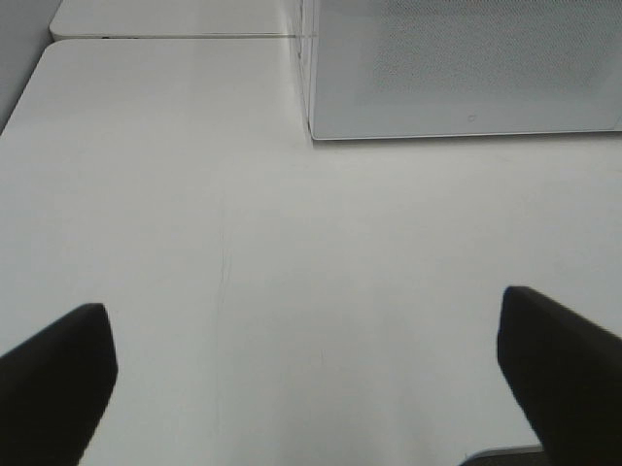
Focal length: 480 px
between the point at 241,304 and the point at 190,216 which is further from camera The point at 190,216 is further.
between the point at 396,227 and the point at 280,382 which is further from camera The point at 396,227 is further.
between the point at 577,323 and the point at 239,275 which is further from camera The point at 239,275 is further.
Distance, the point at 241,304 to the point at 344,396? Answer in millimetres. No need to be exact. Roughly 113 millimeters in a straight line.
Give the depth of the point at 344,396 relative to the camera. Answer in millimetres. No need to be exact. Maybe 354 millimeters.
